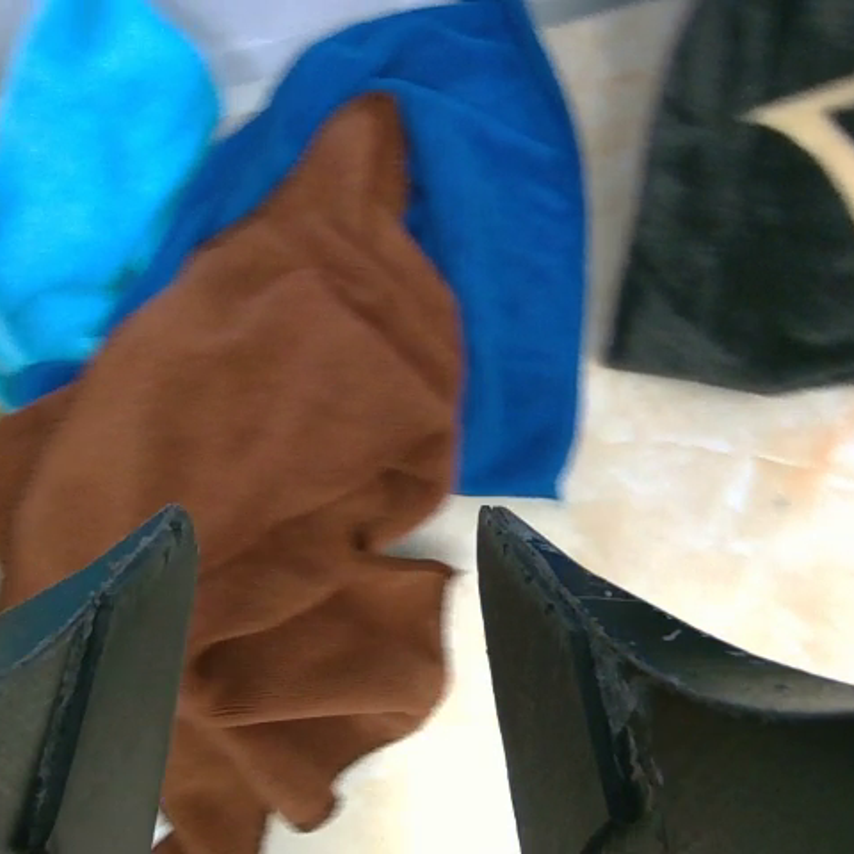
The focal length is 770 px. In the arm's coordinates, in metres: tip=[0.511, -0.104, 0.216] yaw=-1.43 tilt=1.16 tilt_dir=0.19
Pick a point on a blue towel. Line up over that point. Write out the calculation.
Blue towel: pixel (511, 214)
Going straight down, the gripper lands at: (379, 593)
Gap right in the picture ≈ 0.064 m
Gap up in the picture ≈ 0.173 m
Picture right, in the arm's axes = (cos(yaw), sin(yaw)) = (cos(-1.43), sin(-1.43)) = (0.140, -0.990)
Picture up, in the arm's axes = (-sin(yaw), cos(yaw)) = (0.990, 0.140)
Move = gap right · picture right + gap up · picture up = 0.064 · (0.140, -0.990) + 0.173 · (0.990, 0.140) = (0.180, -0.039) m
New position = tip + move = (0.511, -0.104) + (0.180, -0.039) = (0.691, -0.143) m
Distance to move = √(0.180² + (-0.039)²) = 0.184 m
Already lined up (within 0.02 m)? 0.184 ≥ 0.02, so no
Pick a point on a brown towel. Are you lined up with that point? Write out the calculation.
Brown towel: pixel (280, 392)
Going straight down, the gripper lands at: (379, 593)
Gap right in the picture ≈ -0.031 m
Gap up in the picture ≈ 0.066 m
Picture right, in the arm's axes = (cos(yaw), sin(yaw)) = (cos(-1.43), sin(-1.43)) = (0.140, -0.990)
Picture up, in the arm's axes = (-sin(yaw), cos(yaw)) = (0.990, 0.140)
Move = gap right · picture right + gap up · picture up = -0.031 · (0.140, -0.990) + 0.066 · (0.990, 0.140) = (0.061, 0.040) m
New position = tip + move = (0.511, -0.104) + (0.061, 0.040) = (0.572, -0.064) m
Distance to move = √(0.061² + 0.040²) = 0.073 m
Lined up (within 0.02 m)? 0.073 ≥ 0.02, so no
